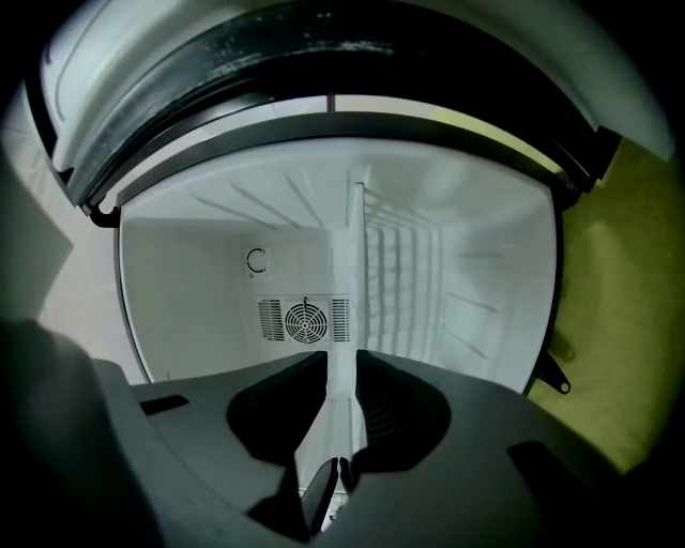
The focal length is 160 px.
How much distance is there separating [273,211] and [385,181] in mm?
120

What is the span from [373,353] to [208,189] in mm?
166

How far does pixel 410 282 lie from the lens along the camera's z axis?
271mm

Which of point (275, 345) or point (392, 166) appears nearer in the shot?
point (392, 166)

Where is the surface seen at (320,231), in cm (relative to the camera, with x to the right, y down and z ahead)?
(-3.5, -6.7, 27.5)

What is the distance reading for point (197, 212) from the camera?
0.127 metres

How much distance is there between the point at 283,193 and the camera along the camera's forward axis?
0.121m

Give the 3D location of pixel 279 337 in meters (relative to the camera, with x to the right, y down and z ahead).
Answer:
(-0.122, 0.136, 0.299)

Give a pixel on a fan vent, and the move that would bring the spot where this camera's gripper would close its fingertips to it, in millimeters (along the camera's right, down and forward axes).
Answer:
[305,319], offset (-58, 40, 185)

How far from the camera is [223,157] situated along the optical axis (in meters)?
0.075

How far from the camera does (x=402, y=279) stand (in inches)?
10.69

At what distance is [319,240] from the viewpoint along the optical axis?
27.9cm

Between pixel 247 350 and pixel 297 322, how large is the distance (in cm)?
12.8

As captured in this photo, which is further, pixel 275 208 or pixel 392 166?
pixel 275 208

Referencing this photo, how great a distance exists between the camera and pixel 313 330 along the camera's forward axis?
0.292 metres

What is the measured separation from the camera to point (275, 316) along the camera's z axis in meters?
0.295

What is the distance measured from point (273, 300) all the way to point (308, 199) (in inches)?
8.63

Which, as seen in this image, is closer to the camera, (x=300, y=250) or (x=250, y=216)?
(x=250, y=216)
